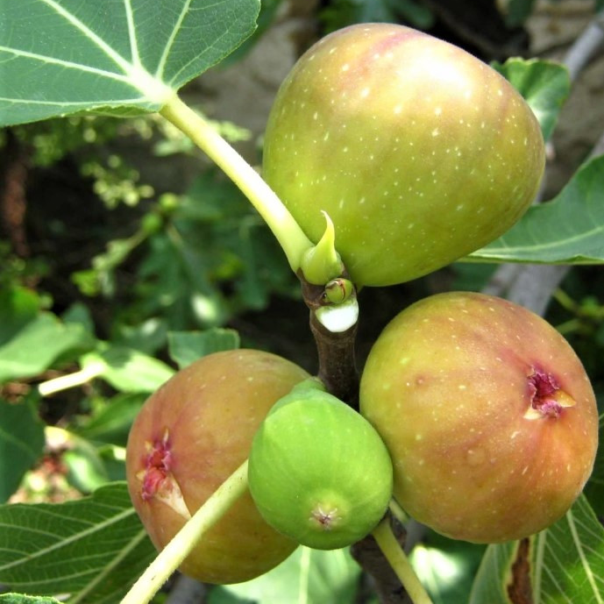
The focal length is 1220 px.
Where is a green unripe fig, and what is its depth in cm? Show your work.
Location: (400, 150)
Endpoints: (273, 108), (534, 195)
Apparent size = sqrt((534 - 273)^2 + (195 - 108)^2) = 275 px
Actual size ≈ 5.0 cm
Distance from the camera = focal length * actual size / apparent size = 1220 * 5.0 / 275 = 22.2 cm
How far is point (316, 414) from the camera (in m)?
0.213
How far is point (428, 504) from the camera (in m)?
0.221
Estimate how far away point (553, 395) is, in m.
0.223
